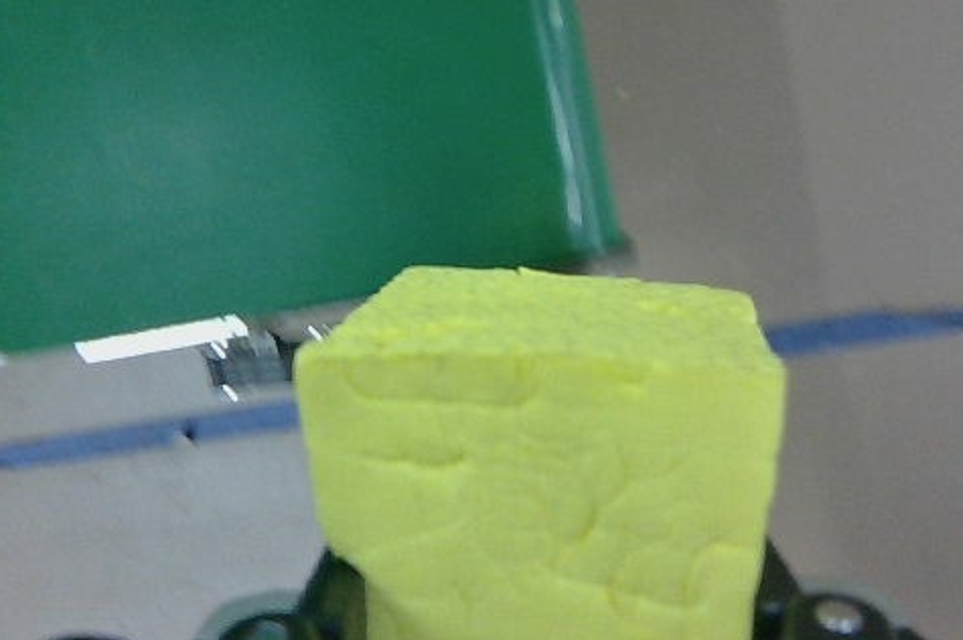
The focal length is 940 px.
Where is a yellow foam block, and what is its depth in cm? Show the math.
Pixel: (546, 448)
Edge pixels: (313, 473), (773, 473)
Span in pixels = 773 − 313 = 460 px
Real span ≈ 5.9 cm
Depth = focal length × real span ÷ span in pixels = 940 × 5.9 ÷ 460 = 12.1 cm
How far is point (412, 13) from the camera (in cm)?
19.7
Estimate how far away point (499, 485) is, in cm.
12.0
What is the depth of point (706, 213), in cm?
26.5
